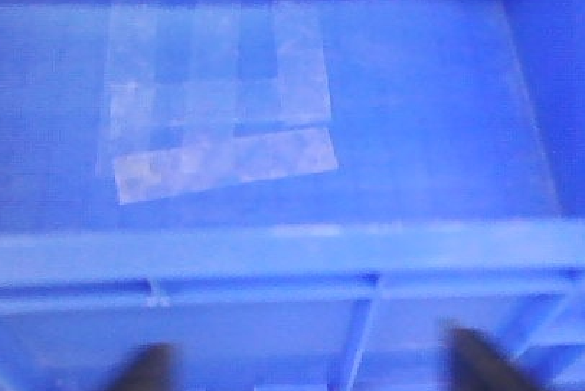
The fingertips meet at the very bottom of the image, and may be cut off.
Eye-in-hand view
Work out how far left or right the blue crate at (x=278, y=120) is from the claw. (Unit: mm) Looks like 15 millimetres to the left.
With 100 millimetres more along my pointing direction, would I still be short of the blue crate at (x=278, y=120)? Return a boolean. True
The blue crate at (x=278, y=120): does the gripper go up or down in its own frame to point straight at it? Move down.
